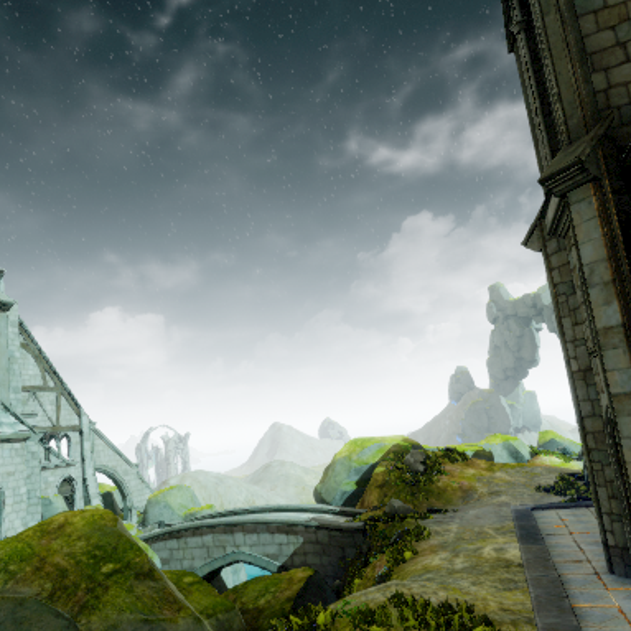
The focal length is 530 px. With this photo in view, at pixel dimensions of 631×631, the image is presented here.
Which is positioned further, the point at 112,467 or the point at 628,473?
the point at 112,467

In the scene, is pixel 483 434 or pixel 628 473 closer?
pixel 628 473

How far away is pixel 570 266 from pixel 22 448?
22.3 m

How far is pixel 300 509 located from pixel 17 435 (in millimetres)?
13703

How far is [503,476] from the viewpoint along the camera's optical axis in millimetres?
27490

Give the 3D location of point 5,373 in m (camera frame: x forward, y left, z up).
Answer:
(22.94, 14.24, -2.72)

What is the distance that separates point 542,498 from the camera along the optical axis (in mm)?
23514

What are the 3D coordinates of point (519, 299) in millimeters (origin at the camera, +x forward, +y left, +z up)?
(79672, -29289, 1939)

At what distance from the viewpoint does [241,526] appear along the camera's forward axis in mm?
23485

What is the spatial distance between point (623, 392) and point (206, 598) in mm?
9551

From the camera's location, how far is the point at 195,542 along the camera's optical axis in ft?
78.8

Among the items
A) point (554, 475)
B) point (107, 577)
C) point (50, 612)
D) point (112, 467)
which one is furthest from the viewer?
point (112, 467)

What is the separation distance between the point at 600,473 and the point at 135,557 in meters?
10.8

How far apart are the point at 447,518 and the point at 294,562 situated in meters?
6.91

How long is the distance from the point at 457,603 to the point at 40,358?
27.0 metres

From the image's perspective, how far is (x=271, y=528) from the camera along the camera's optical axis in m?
23.1

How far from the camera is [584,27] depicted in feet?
37.3

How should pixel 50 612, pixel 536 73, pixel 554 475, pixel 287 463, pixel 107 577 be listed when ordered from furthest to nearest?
pixel 287 463, pixel 554 475, pixel 536 73, pixel 107 577, pixel 50 612

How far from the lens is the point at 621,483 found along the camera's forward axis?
12.0 meters

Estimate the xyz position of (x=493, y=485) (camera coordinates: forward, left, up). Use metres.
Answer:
(25.94, -8.54, -8.39)

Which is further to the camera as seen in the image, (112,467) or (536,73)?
(112,467)

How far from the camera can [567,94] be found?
11.2m

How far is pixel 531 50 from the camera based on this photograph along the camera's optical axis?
14.7 metres
